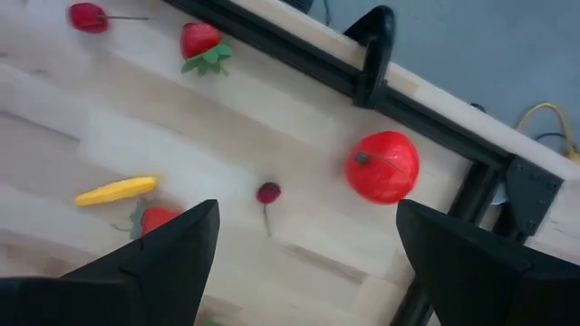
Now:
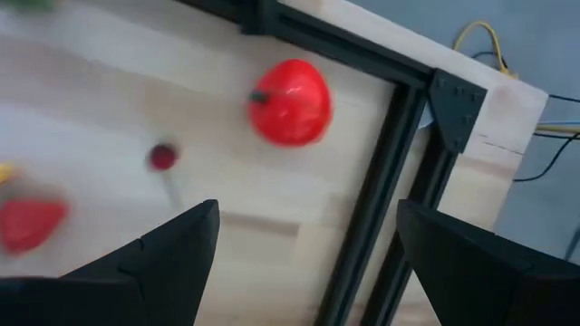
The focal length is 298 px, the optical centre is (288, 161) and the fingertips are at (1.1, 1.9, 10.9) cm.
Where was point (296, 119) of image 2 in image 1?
[389, 182]
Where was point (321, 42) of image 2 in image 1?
[415, 119]
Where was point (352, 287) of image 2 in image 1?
out of view
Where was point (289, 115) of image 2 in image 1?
[383, 177]
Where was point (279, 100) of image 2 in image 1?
[378, 163]
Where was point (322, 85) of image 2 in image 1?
[415, 156]
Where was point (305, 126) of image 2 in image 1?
[394, 188]
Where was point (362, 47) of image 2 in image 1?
[448, 128]
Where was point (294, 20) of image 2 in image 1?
[397, 100]
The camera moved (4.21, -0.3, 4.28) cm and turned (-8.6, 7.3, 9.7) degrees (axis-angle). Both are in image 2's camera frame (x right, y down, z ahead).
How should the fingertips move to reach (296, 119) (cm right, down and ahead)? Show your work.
Same point in image 1: (389, 182)
Lens distortion: small
With the camera's turn undone = (389, 182) rotated by (8.6, -7.3, -9.7) degrees = (347, 124)
Disparity in x = 347 - 296 = 51 px
Pixels from centre = 347 - 288 = 59 px
Depth = (focal length * move right - pixels from centre * move ahead) / disparity = (298 * 4.21 - 59 * 4.28) / 51 = (1254.58 - 252.52) / 51 = 1002.06 / 51 = 19.6 cm
Right of the camera = (x - centre x) * depth / focal length = (296 - 288) * 19.6 / 298 = 0.5 cm
Down from the camera = (y - centre y) * depth / focal length = (119 - 161) * 19.6 / 298 = -2.8 cm
Offset = (right, down, depth) - fingertips = (0.5, -2.8, 19.6) - (1.1, 1.9, 10.9) = (-0.6, -4.7, 8.7) cm
Would closing now pinch that exact spot? no
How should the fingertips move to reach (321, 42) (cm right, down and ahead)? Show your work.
Same point in image 1: (415, 119)
Lens distortion: small
With the camera's turn undone = (415, 119) rotated by (8.6, -7.3, -9.7) degrees = (364, 57)
Disparity in x = 364 - 321 = 43 px
Pixels from centre = 364 - 288 = 76 px
Depth = (focal length * move right - pixels from centre * move ahead) / disparity = (298 * 4.21 - 76 * 4.28) / 43 = (1254.58 - 325.28) / 43 = 929.3 / 43 = 21.6 cm
Right of the camera = (x - centre x) * depth / focal length = (321 - 288) * 21.6 / 298 = 2.4 cm
Down from the camera = (y - centre y) * depth / focal length = (42 - 161) * 21.6 / 298 = -8.6 cm
Offset = (right, down, depth) - fingertips = (2.4, -8.6, 21.6) - (1.1, 1.9, 10.9) = (1.3, -10.5, 10.7) cm
Would closing now pinch that exact spot? no
